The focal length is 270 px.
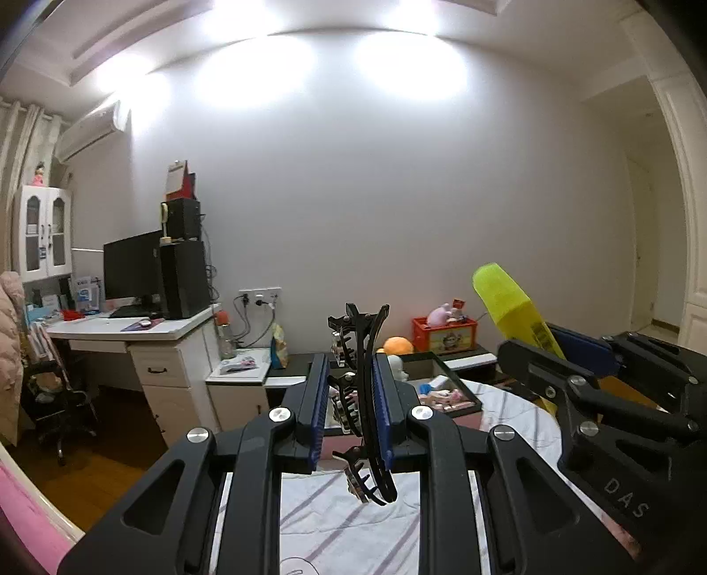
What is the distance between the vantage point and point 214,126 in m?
1.295

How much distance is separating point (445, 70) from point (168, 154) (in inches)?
76.06

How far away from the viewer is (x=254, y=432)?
0.070 m

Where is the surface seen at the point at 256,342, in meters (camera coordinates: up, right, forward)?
(-0.297, -0.526, 1.499)

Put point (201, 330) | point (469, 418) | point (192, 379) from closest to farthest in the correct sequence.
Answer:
point (469, 418) → point (192, 379) → point (201, 330)

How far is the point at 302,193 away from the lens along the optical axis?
1.404 m

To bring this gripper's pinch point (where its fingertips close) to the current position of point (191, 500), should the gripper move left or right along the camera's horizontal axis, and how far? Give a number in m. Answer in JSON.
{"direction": "left", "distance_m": 0.036}

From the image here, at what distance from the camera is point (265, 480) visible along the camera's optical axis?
0.053 metres

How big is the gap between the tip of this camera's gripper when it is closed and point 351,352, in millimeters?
13

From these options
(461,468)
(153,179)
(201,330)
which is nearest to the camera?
(461,468)

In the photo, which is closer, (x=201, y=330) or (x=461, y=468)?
(x=461, y=468)

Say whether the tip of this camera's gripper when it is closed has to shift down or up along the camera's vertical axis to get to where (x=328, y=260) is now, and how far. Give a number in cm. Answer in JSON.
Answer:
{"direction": "up", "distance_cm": 20.0}

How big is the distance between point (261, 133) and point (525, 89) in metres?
2.048

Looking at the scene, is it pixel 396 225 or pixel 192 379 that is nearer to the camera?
pixel 192 379

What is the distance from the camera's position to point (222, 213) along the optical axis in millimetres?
1386

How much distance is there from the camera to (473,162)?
144.1cm

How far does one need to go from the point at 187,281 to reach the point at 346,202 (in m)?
0.927

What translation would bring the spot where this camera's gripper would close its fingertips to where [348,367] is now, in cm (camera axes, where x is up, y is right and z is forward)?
(0.0, 0.1, -1.1)

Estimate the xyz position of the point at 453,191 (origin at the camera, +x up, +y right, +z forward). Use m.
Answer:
(0.596, 0.632, 1.462)

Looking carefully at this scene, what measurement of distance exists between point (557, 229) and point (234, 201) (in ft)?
7.264

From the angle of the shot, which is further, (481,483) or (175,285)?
(175,285)

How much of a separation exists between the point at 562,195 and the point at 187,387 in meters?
2.676

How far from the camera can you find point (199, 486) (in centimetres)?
4.8

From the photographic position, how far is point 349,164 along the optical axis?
55.03 inches

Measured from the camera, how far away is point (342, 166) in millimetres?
1397

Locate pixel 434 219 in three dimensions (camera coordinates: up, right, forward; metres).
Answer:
(0.414, 0.502, 1.481)

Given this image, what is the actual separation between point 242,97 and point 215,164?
477mm
